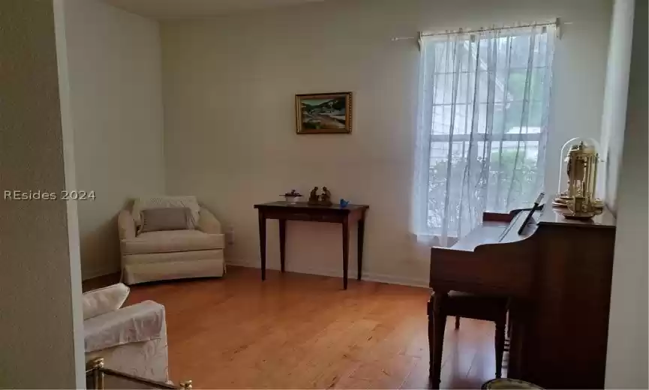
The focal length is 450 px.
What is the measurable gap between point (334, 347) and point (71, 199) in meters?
1.80

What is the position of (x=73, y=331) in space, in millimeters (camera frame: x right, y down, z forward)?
(-727, 396, 1310)

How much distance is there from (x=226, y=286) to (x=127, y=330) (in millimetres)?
2210

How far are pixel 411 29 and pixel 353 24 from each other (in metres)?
0.53

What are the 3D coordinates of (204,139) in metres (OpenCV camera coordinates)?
(-1.26, -0.58, 4.74)

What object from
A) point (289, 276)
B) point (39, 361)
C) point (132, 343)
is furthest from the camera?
point (289, 276)

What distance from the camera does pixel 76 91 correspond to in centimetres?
400

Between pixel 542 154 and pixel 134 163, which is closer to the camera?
pixel 542 154

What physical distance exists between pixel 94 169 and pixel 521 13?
12.8 ft

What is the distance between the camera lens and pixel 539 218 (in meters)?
2.25

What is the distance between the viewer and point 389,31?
153 inches

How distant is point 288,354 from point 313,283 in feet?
4.92

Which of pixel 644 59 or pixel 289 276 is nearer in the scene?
pixel 644 59

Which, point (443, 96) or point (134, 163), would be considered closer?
point (443, 96)

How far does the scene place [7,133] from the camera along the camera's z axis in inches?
48.7

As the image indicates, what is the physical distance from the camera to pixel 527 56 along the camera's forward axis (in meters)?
3.41

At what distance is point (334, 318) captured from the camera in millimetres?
3143

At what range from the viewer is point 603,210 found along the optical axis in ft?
6.79

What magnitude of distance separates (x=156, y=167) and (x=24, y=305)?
3.76 meters

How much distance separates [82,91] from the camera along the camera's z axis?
13.3ft

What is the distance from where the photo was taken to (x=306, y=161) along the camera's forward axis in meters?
4.31

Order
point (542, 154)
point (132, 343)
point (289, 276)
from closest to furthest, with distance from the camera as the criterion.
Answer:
1. point (132, 343)
2. point (542, 154)
3. point (289, 276)

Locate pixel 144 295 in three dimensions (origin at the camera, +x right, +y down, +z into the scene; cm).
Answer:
(-147, 82, 370)
